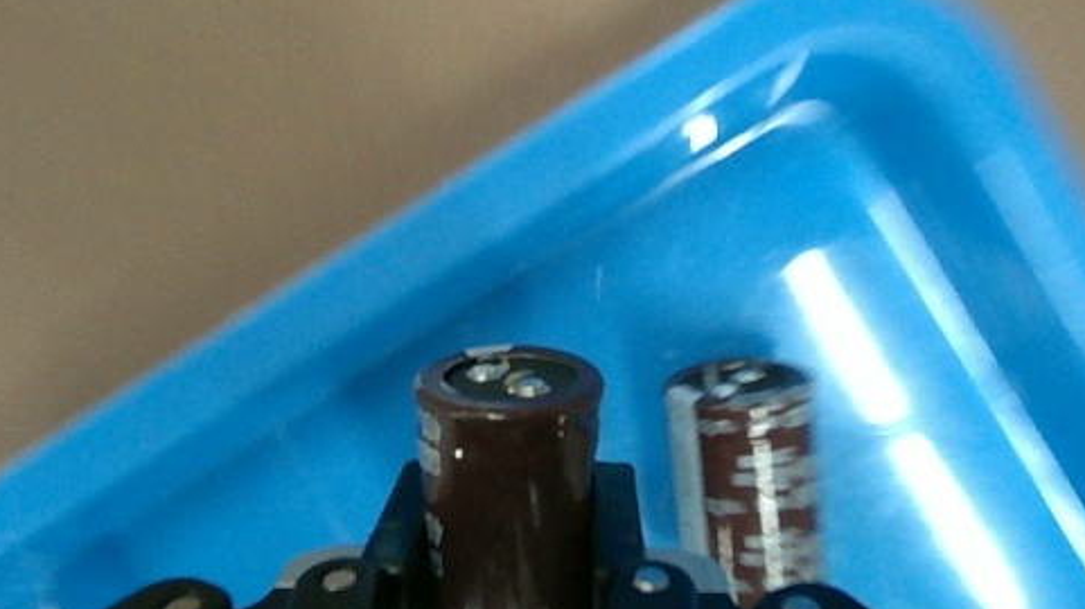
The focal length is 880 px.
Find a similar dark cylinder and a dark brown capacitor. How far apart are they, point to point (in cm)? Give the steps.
Similar dark cylinder: pixel (745, 477), depth ≈ 16.5 cm
Dark brown capacitor: pixel (506, 477), depth ≈ 12.9 cm
Offset in the image plane ≈ 4.4 cm
Depth offset = 16.5 - 12.9 = 3.6 cm
Straight-line distance = sqrt(offset in the image plane^2 + depth offset^2) = sqrt(4.4^2 + 3.6^2) = 5.7 cm
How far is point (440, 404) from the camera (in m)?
0.131
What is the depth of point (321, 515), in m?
0.200
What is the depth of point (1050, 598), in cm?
19.8
